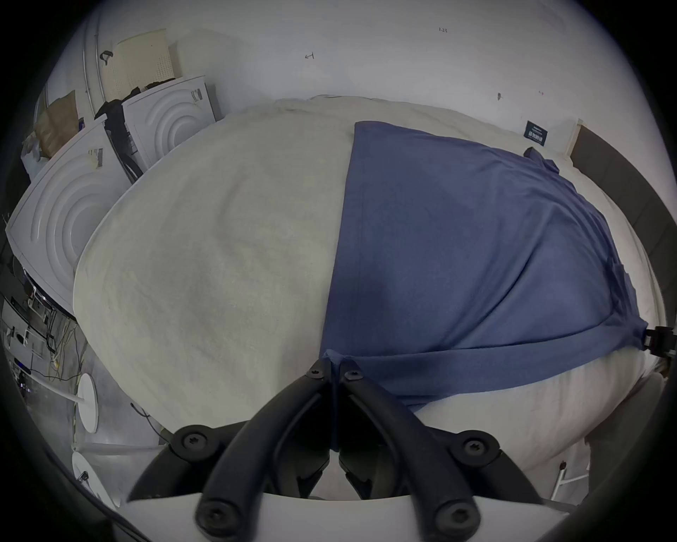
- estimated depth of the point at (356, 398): 7.0 centimetres
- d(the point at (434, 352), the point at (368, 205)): 14.3 centimetres
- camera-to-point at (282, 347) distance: 12.0 centimetres
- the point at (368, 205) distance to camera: 18.8 centimetres
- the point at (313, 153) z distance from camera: 27.0 centimetres
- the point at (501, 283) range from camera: 13.4 centimetres
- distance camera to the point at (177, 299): 14.2 centimetres
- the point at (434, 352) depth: 11.1 centimetres
